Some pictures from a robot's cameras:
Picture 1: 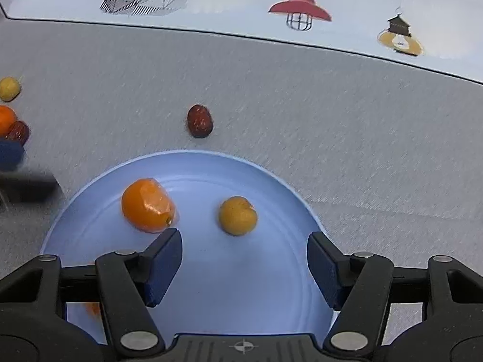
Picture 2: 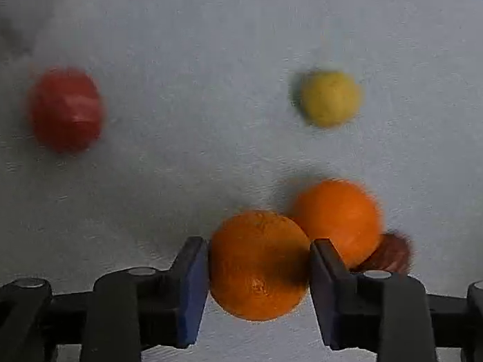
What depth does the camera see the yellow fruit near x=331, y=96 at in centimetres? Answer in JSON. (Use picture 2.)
{"value_cm": 22.5}
